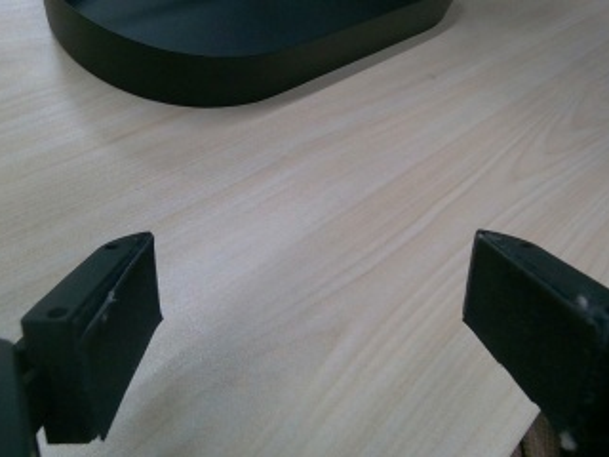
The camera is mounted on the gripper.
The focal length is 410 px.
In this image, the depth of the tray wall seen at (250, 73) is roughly 19.0 centimeters.
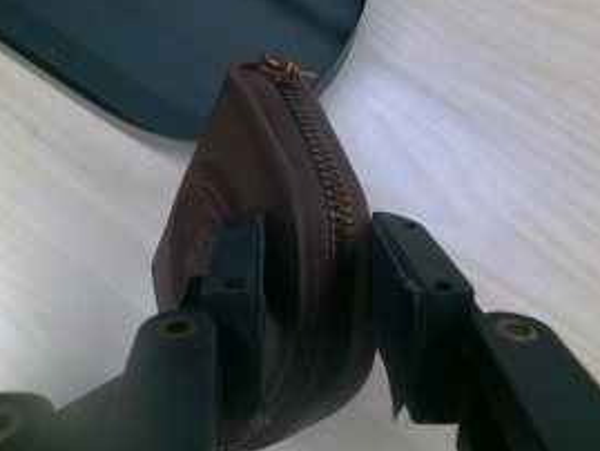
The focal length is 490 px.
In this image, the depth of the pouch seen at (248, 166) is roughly 12.4 centimeters.
